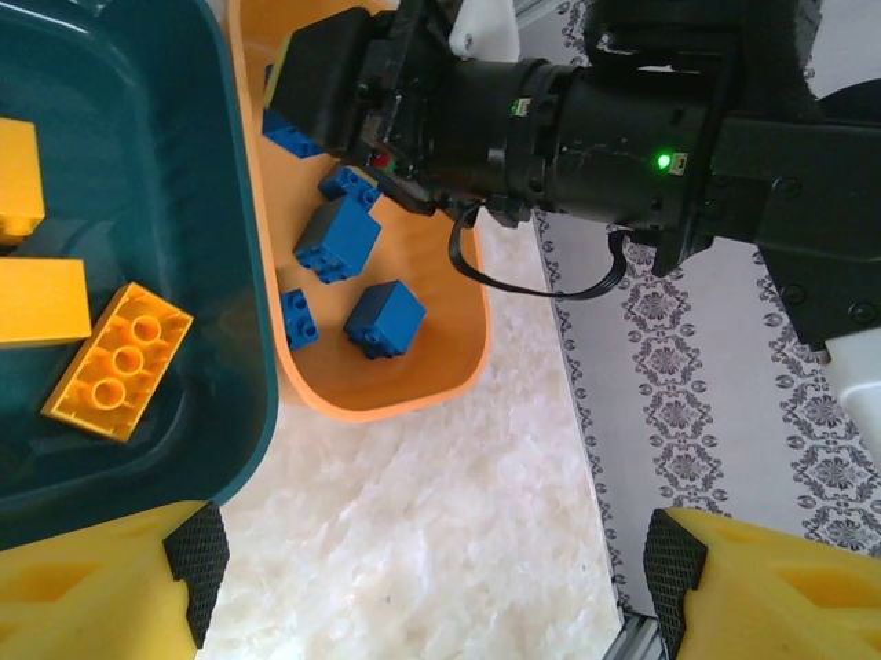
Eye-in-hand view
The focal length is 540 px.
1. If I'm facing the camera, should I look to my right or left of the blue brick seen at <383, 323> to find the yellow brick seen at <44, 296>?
right
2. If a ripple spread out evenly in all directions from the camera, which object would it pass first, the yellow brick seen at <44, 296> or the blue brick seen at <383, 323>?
the yellow brick
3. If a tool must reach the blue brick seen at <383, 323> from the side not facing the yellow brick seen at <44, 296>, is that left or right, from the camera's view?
right
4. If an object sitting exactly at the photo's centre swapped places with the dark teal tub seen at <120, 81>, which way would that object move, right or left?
left
